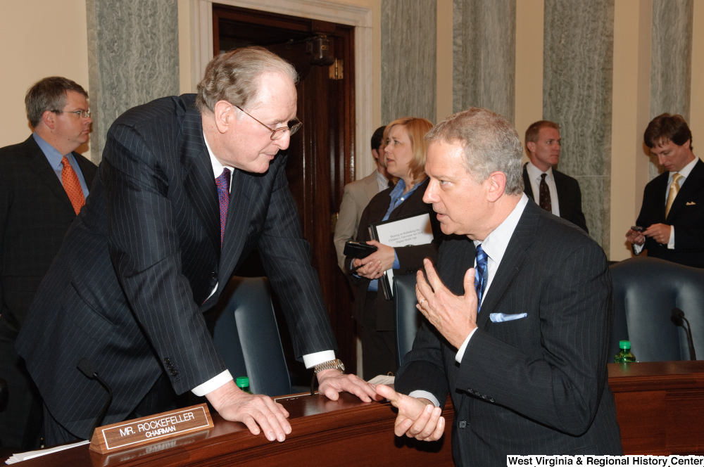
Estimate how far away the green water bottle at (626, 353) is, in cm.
228.8
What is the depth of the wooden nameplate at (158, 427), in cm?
136.3
